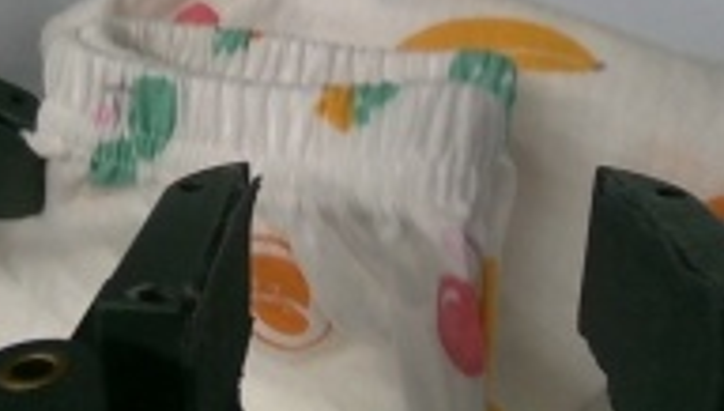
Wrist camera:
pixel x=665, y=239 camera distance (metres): 0.083
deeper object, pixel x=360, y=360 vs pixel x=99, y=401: pixel x=360, y=360
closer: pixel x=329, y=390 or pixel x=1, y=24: pixel x=329, y=390
